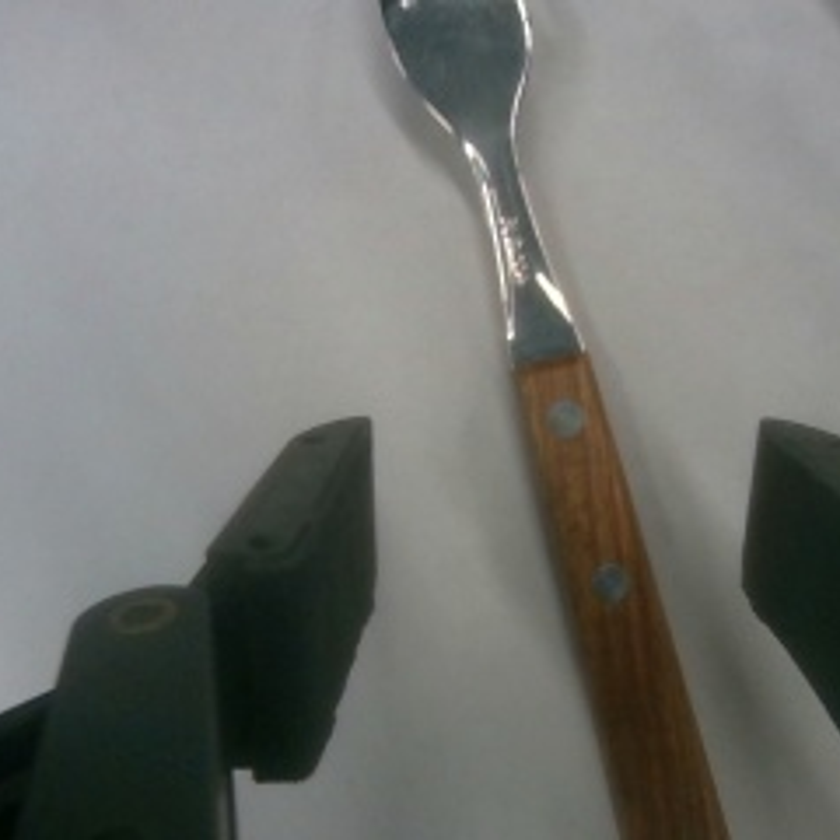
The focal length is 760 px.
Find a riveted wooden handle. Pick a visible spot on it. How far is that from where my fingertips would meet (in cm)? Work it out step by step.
Where the fingertips would meet: at (552, 464), depth ≈ 11.2 cm
Riveted wooden handle: at (659, 778), depth ≈ 11.5 cm
Forward = object depth − fingertip depth = 11.5 − 11.2 = 0.3 cm
Right of the fingertips ≈ 1.7 cm
Down from the fingertips ≈ 4.8 cm
Total distance = √(forward² + right² + down²) = √(0.3² + 1.7² + 4.8²) = 5.1 cm
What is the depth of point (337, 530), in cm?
8.3
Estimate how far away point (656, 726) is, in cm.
11.6
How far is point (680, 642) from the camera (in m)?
0.13
